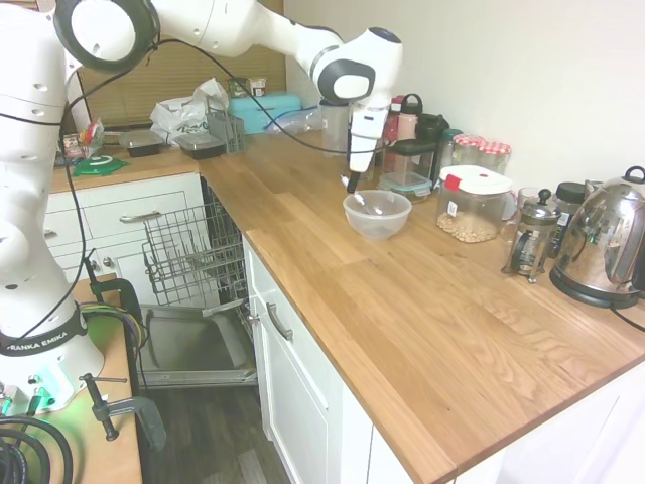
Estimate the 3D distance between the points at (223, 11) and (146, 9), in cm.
10.9
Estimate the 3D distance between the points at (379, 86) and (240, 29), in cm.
28.5
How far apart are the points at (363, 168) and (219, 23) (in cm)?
38.3
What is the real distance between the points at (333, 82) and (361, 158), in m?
0.166
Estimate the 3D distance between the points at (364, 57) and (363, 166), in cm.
20.9
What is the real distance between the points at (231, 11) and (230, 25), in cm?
1.9
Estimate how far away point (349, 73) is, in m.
0.704
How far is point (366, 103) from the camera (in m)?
0.787
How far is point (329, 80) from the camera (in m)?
0.712
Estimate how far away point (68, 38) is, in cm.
47.7
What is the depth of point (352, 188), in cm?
92.8
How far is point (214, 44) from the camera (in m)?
0.607
